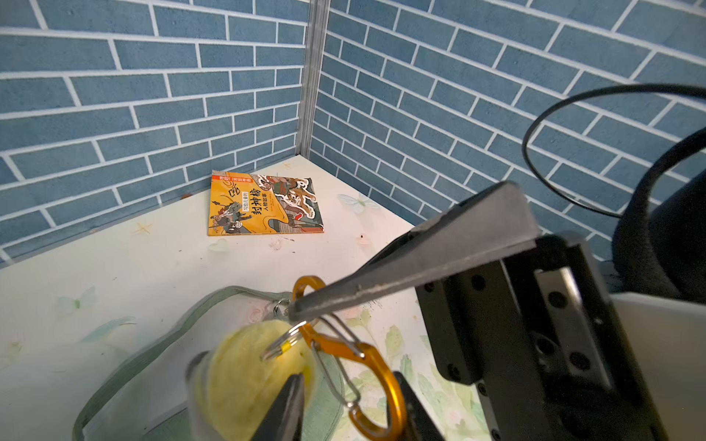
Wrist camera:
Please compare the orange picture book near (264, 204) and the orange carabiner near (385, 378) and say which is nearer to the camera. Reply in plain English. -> The nearer one is the orange carabiner.
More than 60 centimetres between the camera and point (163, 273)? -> no
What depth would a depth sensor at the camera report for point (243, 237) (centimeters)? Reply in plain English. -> Approximately 47.8 centimetres.
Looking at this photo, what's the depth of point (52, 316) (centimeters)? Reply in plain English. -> That's 31.7 centimetres.
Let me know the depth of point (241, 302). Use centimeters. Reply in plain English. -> 39.0 centimetres from the camera.
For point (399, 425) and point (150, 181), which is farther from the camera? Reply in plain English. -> It would be point (150, 181).
